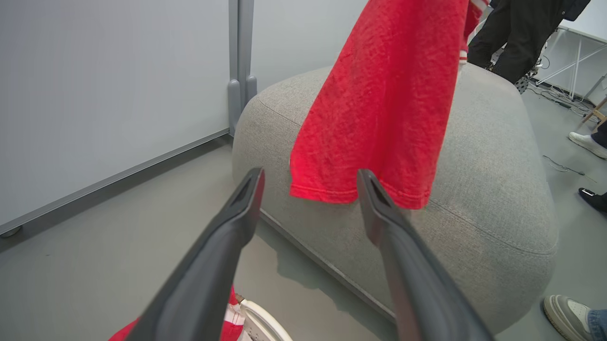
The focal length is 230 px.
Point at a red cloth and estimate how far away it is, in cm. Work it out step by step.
Position in the image: (373, 126)
Edges: (327, 79), (448, 115)
Size in the image = √((448 - 327)² + (115 - 79)²) = 126 px
True size ≈ 14.5 cm
Distance = focal length · true size / size in the image = 230 · 14.5 / 126 = 26.5 cm
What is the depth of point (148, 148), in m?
0.565
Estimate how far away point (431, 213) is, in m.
0.293
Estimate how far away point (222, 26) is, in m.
0.563
